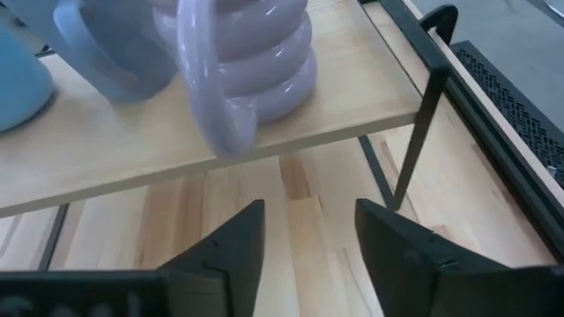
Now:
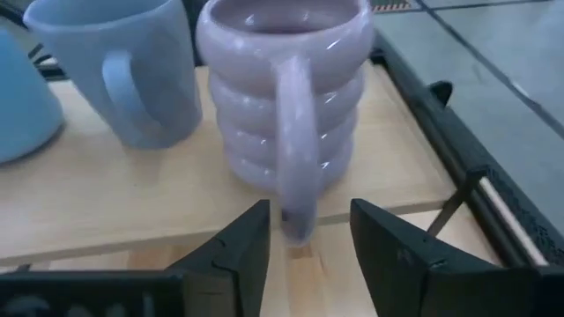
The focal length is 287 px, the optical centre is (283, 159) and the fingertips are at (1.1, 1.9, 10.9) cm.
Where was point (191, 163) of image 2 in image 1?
[169, 109]
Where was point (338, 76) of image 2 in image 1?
out of view
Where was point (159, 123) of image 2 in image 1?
[133, 74]
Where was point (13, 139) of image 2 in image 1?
[8, 107]
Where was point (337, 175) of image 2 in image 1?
[303, 98]
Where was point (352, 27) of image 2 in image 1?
out of view
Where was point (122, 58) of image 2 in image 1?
[70, 5]
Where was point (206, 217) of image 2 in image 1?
[183, 152]
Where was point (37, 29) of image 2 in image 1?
out of view
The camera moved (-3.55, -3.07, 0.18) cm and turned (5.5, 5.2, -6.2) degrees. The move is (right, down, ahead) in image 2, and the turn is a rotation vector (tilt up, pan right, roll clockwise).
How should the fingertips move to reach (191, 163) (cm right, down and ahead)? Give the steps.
Match in image 1: (169, 109)
Lens distortion: small
Without the rotation = (169, 109) rotated by (-5.5, -5.2, 6.2) degrees = (144, 122)
Disparity in x = 144 - 191 = -47 px
Pixels from centre = 144 - 283 = -139 px
Depth = (focal length * move right - pixels from centre * move ahead) / disparity = (287 * (-3.55) - (-139) * 0.18) / (-47) = (-1018.85 - (-25.02)) / (-47) = -993.83 / (-47) = 21.1 cm
Right of the camera = (x - centre x) * depth / focal length = (191 - 283) * 21.1 / 287 = -6.8 cm
Down from the camera = (y - centre y) * depth / focal length = (163 - 159) * 21.1 / 287 = 0.3 cm
From the fingertips = (right, down, depth) - fingertips = (-6.8, 0.3, 21.1) - (1.1, 1.9, 10.9) = (-7.9, -1.6, 10.2) cm
Would closing now pinch that exact spot? no
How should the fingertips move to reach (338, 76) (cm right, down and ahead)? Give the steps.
Match in image 1: out of view, so can't triangulate
Depth ≈ 12.3 cm
Right of the camera = (x - centre x) * depth / focal length = (338 - 283) * 12.3 / 287 = 2.4 cm
Down from the camera = (y - centre y) * depth / focal length = (76 - 159) * 12.3 / 287 = -3.6 cm
From the fingertips = (right, down, depth) - fingertips = (2.4, -3.6, 12.3) - (1.1, 1.9, 10.9) = (1.3, -5.5, 1.4) cm
Would closing now pinch that exact spot? no
